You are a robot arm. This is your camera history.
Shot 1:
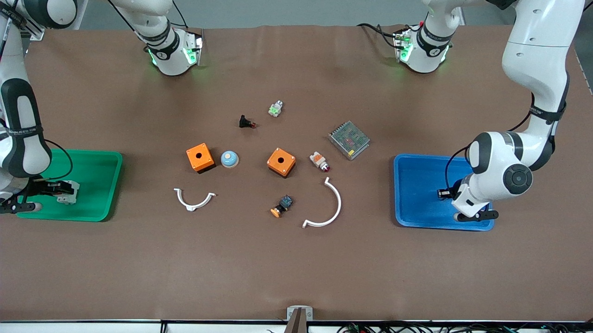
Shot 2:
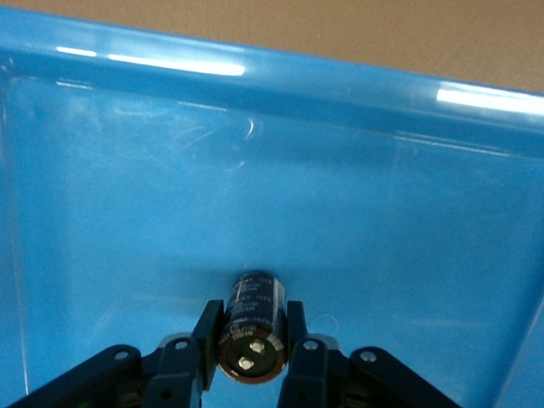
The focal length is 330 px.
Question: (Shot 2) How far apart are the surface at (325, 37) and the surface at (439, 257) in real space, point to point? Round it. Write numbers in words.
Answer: Twelve centimetres

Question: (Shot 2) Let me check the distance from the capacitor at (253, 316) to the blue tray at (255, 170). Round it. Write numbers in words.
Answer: Seven centimetres

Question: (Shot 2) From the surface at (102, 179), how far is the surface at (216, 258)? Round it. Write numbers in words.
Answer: Seven centimetres

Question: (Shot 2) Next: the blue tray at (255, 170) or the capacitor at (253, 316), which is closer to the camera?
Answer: The capacitor

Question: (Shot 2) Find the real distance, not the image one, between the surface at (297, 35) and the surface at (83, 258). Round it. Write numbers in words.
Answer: Fifteen centimetres

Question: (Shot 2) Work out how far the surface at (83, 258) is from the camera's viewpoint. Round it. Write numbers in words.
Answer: Seventeen centimetres

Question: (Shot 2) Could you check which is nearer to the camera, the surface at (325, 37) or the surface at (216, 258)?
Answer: The surface at (325, 37)

